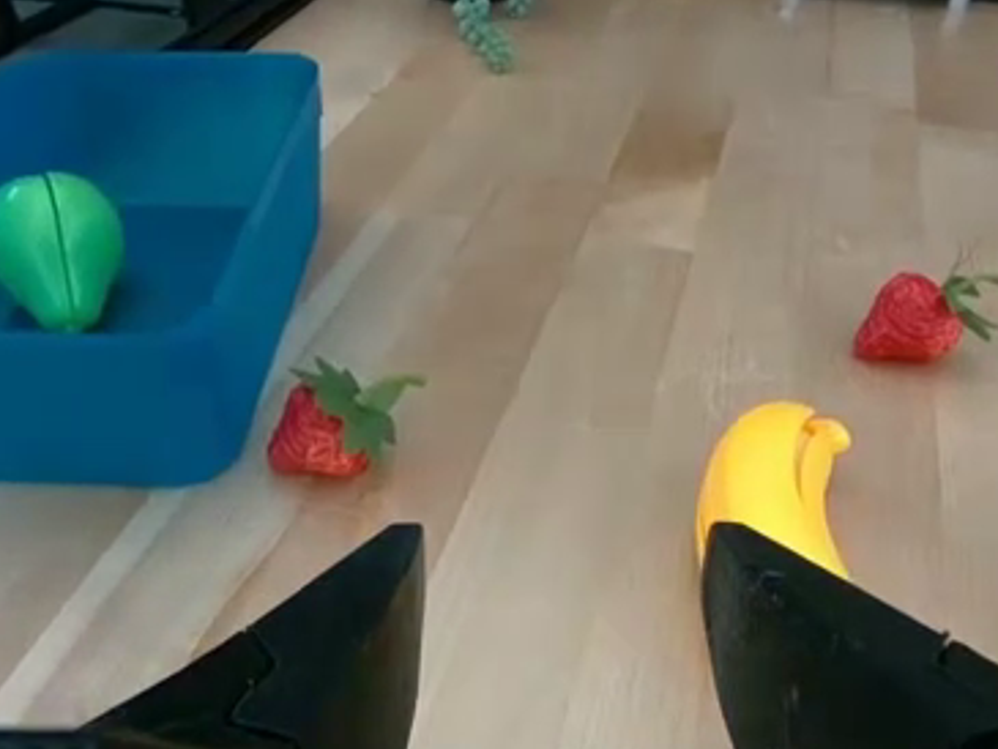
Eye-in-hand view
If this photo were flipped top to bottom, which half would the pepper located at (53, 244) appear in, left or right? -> left
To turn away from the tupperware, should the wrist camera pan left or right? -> right
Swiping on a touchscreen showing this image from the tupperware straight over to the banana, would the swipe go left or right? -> right
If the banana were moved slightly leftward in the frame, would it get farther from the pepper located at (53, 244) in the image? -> no
